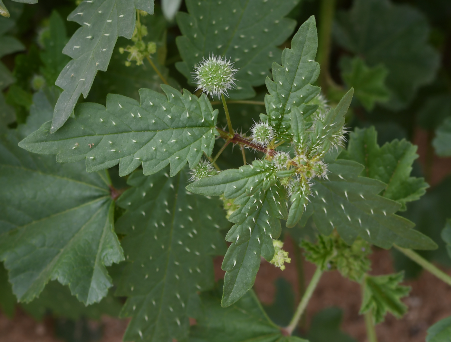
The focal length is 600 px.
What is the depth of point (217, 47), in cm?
16.6
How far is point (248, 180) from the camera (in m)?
0.130
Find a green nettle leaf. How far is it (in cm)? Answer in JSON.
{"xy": [133, 132], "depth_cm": 14.0}
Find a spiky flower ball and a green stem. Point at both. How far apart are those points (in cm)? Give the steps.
Spiky flower ball: pixel (215, 75), depth ~ 13.8 cm
Green stem: pixel (304, 301), depth ~ 16.8 cm
Gap across the image ~ 6.3 cm
Depth gap = 16.8 - 13.8 = 3.0 cm
Straight-line distance = sqrt(gap across the image**2 + depth gap**2) = sqrt(6.3**2 + 3.0**2) = 7.0 cm
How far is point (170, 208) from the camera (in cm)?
16.5
